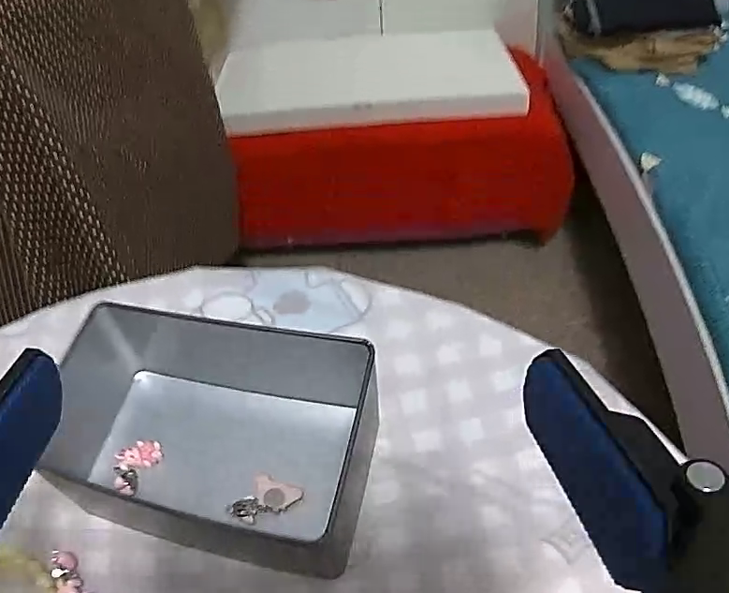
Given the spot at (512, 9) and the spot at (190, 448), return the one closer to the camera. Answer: The spot at (190, 448)
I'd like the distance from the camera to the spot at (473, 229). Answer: 123.7 cm
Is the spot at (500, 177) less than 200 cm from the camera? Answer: Yes
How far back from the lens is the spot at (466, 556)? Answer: 25.0 cm
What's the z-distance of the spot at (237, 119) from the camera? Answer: 105.8 cm
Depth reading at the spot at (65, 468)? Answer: 25.4 cm
